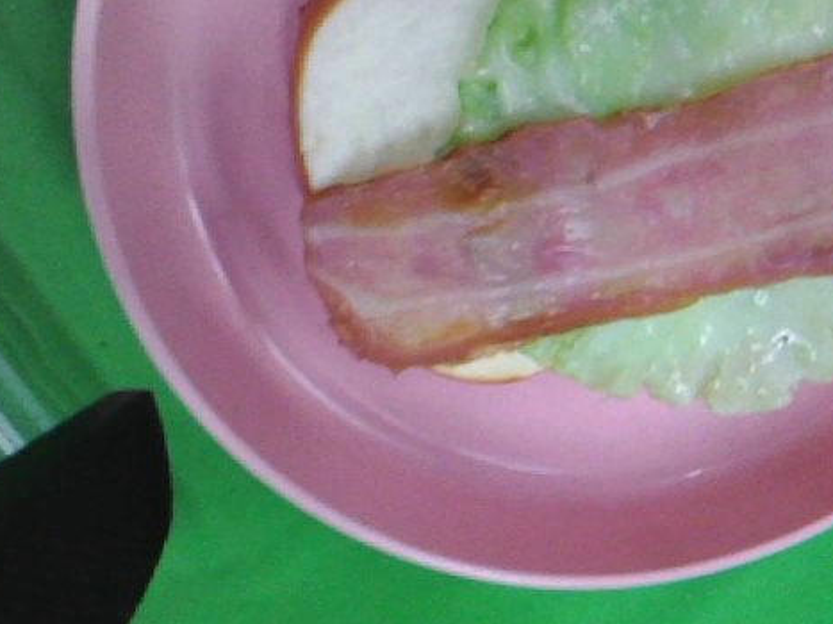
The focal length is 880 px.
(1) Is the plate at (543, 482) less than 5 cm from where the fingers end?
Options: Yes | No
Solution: No
